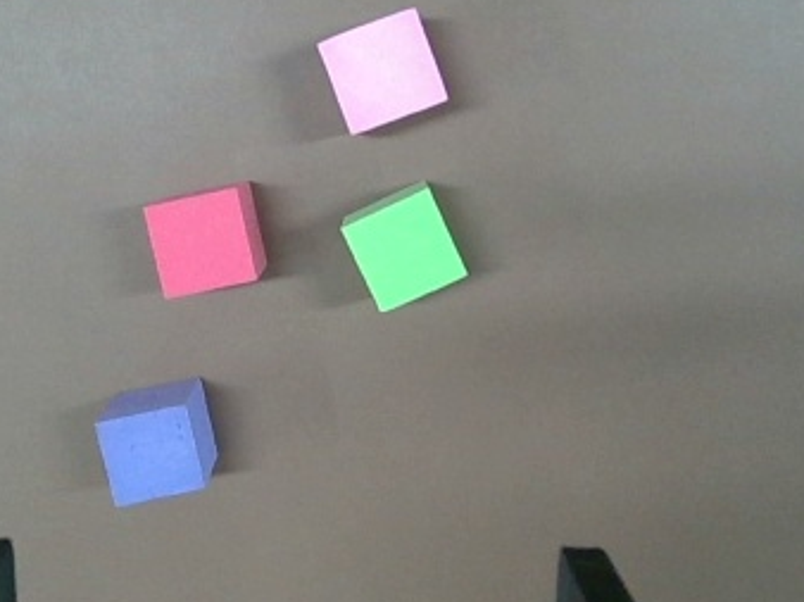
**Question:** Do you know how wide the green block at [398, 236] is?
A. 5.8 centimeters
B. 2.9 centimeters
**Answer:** A

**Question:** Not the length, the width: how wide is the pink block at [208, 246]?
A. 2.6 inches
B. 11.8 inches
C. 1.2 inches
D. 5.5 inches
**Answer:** A

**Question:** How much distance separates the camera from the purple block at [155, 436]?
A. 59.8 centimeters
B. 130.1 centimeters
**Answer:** A

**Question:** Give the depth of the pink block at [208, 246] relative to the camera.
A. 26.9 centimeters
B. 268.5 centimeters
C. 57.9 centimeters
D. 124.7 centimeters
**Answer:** C

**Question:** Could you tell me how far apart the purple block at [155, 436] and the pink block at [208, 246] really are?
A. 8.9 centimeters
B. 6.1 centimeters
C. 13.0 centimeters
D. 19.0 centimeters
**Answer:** C

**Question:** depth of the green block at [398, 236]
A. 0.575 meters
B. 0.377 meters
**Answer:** A

